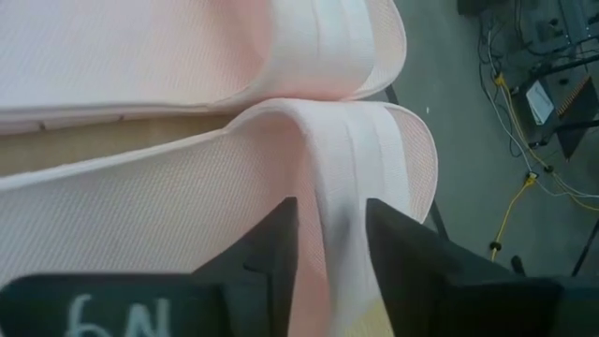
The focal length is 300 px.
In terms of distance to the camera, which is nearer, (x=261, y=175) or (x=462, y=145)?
(x=261, y=175)

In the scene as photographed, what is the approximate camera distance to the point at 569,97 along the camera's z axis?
288.4cm

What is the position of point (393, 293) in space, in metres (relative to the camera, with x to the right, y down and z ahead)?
(0.026, 0.034, 0.083)

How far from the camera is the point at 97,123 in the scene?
0.386 ft

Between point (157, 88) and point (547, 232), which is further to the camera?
point (547, 232)

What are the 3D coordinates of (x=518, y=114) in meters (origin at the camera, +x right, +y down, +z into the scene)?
(1.840, -0.446, 2.531)

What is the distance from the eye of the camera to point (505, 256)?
7.366 feet

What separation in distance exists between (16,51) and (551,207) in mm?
3569

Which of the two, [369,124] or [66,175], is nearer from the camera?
[66,175]

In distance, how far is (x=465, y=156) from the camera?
210.7cm

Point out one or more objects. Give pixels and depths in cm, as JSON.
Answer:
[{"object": "pink slide", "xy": [187, 206], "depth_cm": 11.5}]

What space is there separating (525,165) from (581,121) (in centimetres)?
98.4

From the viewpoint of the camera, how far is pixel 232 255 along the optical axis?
65 mm

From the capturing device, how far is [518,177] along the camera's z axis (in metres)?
2.468

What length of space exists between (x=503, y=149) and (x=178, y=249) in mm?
2823

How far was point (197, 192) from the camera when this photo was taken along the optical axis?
0.117m

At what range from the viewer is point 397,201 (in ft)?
0.428
